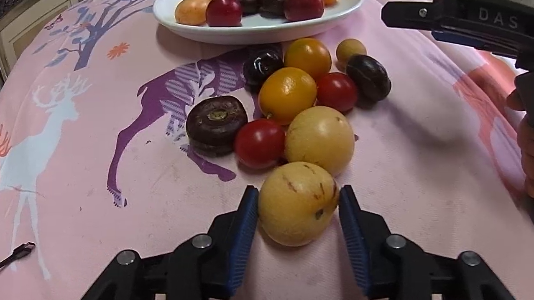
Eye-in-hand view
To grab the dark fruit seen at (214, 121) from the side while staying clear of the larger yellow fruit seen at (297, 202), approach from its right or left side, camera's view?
left
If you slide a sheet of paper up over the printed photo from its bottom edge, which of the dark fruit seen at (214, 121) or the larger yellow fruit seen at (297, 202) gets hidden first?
the larger yellow fruit
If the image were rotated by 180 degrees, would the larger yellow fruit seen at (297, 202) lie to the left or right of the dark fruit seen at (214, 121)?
left
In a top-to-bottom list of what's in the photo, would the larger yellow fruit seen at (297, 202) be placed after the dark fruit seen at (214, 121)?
yes
